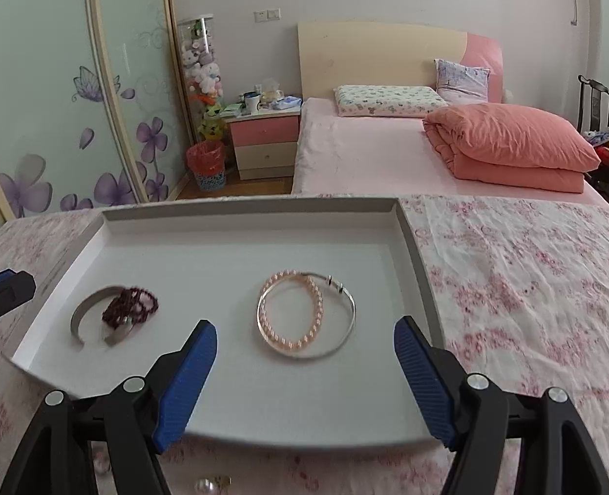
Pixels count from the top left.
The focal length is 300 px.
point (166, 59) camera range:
1.62 meters
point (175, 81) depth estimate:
1.78 meters
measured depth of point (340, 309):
0.21 meters
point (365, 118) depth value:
1.51 meters
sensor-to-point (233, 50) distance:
1.74 meters
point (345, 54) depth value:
1.69 meters
